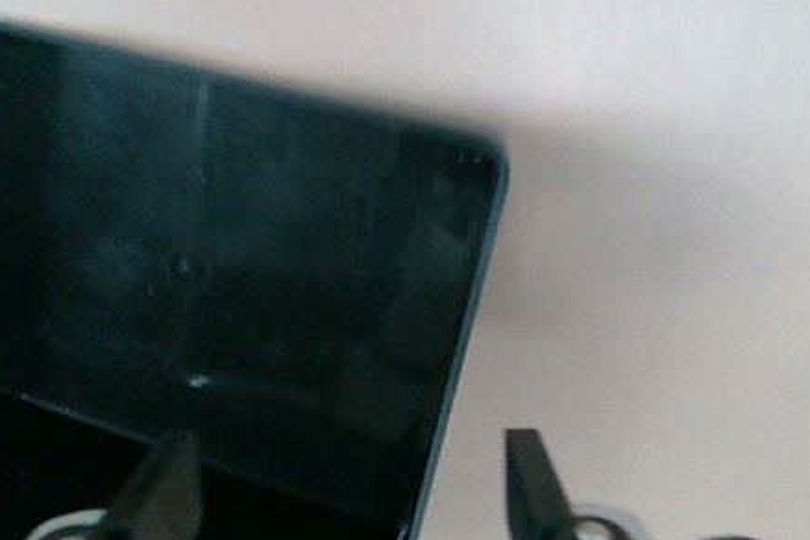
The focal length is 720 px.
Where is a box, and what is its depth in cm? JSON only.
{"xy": [80, 248], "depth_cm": 40.6}
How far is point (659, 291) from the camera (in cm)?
33.4
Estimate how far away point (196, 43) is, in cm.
36.7
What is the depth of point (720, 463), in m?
0.341
